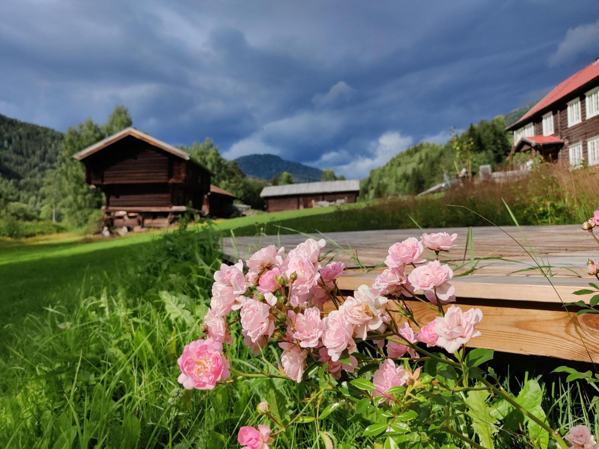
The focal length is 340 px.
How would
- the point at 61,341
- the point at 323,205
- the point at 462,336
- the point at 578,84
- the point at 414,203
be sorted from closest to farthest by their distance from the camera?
the point at 462,336 < the point at 61,341 < the point at 414,203 < the point at 578,84 < the point at 323,205

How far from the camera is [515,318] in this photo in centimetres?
114

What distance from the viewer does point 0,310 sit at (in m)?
3.59

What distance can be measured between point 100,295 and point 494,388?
290 centimetres

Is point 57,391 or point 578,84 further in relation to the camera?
point 578,84

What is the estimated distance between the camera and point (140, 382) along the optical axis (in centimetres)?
161

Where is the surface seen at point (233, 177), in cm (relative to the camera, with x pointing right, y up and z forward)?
(-998, 716, 5212)

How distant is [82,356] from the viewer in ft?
5.44

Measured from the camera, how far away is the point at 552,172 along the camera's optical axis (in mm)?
5707

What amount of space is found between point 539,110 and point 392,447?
27.2m

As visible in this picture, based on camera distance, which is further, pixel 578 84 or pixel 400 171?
pixel 400 171

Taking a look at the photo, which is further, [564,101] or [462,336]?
[564,101]

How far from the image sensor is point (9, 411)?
1.27 metres

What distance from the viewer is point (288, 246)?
3146mm

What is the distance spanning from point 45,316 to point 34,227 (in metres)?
29.1

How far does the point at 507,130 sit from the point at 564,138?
240 inches

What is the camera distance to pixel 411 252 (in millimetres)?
724

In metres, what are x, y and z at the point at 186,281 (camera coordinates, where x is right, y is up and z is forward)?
(-0.83, -0.42, 2.51)

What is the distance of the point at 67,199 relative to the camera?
27.8m

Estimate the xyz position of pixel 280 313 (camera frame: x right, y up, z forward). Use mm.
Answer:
(-42, -194, 751)

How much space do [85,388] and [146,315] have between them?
0.71 meters

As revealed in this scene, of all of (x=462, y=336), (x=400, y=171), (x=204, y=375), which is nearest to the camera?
(x=462, y=336)

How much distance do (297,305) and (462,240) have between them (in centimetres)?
272
